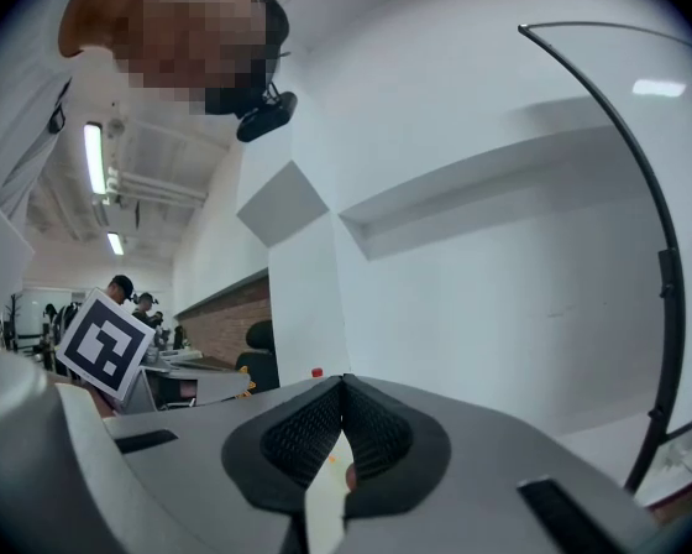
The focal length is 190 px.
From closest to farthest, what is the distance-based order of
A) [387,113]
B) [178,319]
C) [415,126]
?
[415,126], [387,113], [178,319]

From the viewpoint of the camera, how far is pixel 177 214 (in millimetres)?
2279

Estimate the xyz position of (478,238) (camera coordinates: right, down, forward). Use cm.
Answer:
(38.6, -11.4, 47.4)

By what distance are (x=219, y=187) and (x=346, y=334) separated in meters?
1.969

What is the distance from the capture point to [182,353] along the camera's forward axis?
5.880 feet

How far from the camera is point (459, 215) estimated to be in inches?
20.07

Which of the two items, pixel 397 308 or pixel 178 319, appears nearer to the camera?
pixel 397 308

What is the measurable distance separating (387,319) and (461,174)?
502mm

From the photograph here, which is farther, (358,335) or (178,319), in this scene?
(178,319)

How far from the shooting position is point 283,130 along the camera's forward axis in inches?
21.20

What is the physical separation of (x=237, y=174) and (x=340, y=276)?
1.416 meters

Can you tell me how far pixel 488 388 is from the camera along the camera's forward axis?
0.415 m

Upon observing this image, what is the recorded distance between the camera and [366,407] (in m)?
0.083

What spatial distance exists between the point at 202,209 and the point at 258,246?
1.767 meters

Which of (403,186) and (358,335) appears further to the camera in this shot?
(358,335)

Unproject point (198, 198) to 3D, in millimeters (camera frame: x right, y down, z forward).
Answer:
(-1818, -980, 1846)

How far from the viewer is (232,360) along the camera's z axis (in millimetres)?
1325

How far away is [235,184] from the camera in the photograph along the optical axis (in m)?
1.292

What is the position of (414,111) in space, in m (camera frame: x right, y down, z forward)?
(0.211, -0.504, 0.445)

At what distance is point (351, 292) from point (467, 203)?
45.4 centimetres

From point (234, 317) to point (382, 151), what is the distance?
4.836 ft

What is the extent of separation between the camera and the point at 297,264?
650 mm

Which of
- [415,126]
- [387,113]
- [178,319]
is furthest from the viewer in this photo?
[178,319]
